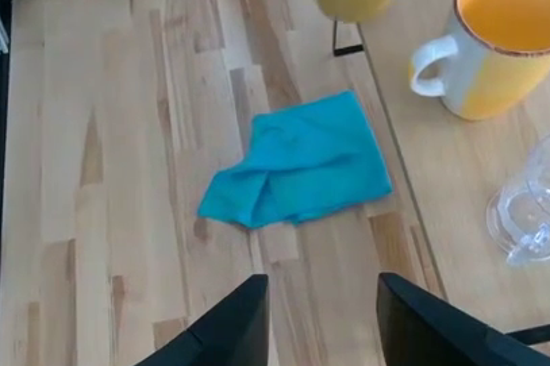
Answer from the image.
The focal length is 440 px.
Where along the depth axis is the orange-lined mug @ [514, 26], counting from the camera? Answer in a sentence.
It's roughly 335 millimetres from the lens.
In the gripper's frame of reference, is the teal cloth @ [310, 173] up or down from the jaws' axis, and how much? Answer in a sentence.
Move the gripper 81 millimetres down.
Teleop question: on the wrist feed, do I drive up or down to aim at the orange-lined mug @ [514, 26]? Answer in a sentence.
Move up in the image.
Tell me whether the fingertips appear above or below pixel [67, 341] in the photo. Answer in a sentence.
The fingertips appear above pixel [67, 341] in the photo.
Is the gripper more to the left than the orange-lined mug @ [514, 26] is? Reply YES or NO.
YES.
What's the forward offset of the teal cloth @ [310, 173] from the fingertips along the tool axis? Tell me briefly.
420 millimetres ahead.
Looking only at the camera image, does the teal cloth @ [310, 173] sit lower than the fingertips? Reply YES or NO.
NO.
